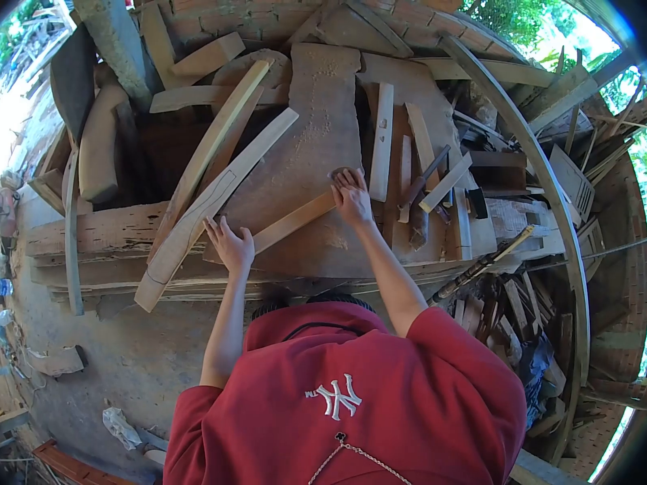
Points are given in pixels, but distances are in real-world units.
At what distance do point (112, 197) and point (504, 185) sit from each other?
215.2cm

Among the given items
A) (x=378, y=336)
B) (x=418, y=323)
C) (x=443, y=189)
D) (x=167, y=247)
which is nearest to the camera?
(x=378, y=336)

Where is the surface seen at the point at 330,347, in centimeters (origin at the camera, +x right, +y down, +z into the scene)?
(1.0, 13.1, 29.3)

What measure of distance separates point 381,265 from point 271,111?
1.862ft

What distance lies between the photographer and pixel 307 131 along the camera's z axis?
66.8 cm

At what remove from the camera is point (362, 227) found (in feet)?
1.83

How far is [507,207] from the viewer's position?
2.467ft

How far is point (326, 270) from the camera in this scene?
600 mm

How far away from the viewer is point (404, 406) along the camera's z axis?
0.18 meters

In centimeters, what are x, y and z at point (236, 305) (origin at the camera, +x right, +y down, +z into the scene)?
(-17.1, 12.4, 46.2)

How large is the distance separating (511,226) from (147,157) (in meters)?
1.55

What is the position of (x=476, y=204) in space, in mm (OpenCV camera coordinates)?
(476, -120, 660)

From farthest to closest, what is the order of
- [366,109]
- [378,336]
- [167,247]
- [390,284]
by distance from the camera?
1. [366,109]
2. [167,247]
3. [390,284]
4. [378,336]

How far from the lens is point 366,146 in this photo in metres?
0.69

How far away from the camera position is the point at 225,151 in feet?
2.13

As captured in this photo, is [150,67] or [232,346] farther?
[150,67]

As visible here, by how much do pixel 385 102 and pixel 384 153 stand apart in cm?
21.2

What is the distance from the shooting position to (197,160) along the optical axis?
59.0cm

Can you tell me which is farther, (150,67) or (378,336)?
(150,67)

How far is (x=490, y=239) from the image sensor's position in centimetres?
69.7

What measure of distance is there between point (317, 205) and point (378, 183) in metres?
0.18

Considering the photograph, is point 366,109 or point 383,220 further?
point 366,109

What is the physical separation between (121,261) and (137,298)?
0.27 metres
